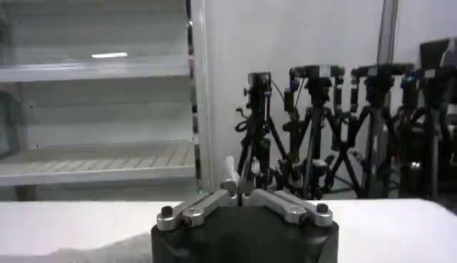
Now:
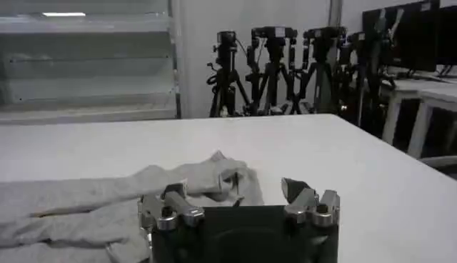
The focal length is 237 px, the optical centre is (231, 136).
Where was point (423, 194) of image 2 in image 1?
out of view
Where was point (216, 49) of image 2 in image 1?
[246, 93]
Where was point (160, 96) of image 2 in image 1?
[180, 145]
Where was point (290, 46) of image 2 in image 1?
[336, 86]
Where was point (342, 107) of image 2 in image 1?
[412, 165]
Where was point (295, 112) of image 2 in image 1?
[342, 164]
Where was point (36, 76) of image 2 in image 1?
[54, 121]
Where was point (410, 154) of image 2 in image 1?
out of view
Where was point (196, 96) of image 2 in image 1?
[223, 141]
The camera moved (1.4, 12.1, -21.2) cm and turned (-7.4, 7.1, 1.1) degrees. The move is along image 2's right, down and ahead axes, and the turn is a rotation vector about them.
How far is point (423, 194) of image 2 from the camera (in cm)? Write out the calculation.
Match in image 1: out of view, so can't triangulate
Depth ~ 33.3 cm
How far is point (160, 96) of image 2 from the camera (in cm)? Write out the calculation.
Match in image 1: (180, 145)
Lens distortion: small
Without the rotation = (180, 145) rotated by (7.4, -7.1, -1.1) degrees = (148, 115)
Shift in y = 115 - 96 = 19 px
Pixels from centre = 115 - 136 = -21 px
Depth = (focal length * move down - pixels from centre * move ahead) / shift = (237 * 12.1 - (-21) * (-21.2)) / 19 = (2867.7 - 445.2) / 19 = 2422.5 / 19 = 127.5 cm
